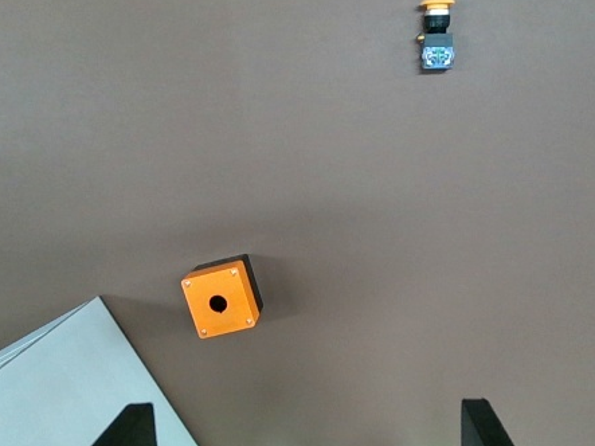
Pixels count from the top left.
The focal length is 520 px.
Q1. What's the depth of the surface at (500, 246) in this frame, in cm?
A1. approximately 64.5 cm

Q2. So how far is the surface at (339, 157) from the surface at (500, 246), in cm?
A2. approximately 23.5 cm

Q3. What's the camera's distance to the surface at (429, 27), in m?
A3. approximately 0.583 m

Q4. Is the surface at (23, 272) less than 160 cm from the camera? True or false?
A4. true

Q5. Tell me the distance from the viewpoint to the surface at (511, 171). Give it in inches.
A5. approximately 24.6 in

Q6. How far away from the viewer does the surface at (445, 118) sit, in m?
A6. approximately 0.620 m

